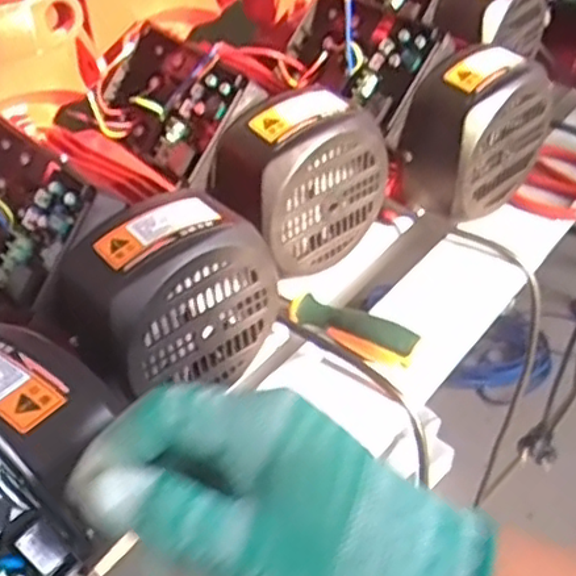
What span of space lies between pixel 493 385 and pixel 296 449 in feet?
4.024

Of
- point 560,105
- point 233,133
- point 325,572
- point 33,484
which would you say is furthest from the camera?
point 560,105

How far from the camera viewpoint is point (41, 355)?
0.349 m

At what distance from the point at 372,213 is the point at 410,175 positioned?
60 millimetres

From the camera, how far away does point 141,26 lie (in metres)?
0.569

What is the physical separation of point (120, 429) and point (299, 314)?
0.253m

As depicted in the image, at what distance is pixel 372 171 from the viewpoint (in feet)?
1.748

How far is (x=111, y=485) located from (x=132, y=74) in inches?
15.22

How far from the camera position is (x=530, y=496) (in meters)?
1.264

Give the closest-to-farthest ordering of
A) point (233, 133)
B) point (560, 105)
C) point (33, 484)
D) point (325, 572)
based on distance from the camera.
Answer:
point (325, 572) → point (33, 484) → point (233, 133) → point (560, 105)

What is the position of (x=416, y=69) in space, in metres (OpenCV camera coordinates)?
(0.092, -0.155, 0.565)

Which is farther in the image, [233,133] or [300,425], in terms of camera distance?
[233,133]

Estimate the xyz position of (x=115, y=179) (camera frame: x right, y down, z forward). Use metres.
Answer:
(-0.103, -0.064, 0.469)

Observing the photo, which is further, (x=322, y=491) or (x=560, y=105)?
(x=560, y=105)

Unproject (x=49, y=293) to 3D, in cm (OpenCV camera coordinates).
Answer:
(-13.1, 0.4, 42.2)

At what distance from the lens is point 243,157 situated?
0.503 metres

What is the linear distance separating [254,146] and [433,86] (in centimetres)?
15.0

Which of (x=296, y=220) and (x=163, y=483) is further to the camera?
(x=296, y=220)

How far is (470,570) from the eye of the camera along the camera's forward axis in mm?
262

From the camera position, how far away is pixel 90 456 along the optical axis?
287 millimetres

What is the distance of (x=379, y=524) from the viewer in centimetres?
26.1

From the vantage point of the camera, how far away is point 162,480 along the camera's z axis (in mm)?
272

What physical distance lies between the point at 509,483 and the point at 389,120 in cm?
88.1
